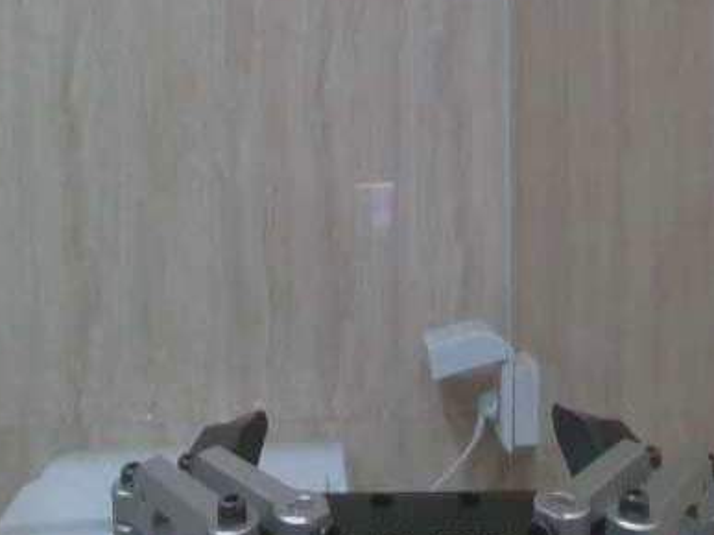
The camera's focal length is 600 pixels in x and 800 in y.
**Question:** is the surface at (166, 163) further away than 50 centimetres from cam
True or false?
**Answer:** True

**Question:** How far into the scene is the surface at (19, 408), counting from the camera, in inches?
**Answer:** Roughly 33.4 inches from the viewpoint.

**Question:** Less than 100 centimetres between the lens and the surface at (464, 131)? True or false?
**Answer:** True

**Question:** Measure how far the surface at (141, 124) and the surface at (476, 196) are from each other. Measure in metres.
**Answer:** 0.479 metres

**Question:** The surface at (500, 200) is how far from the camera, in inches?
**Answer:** Roughly 33.4 inches.

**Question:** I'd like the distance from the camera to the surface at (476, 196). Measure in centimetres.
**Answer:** About 84.9 centimetres from the camera.

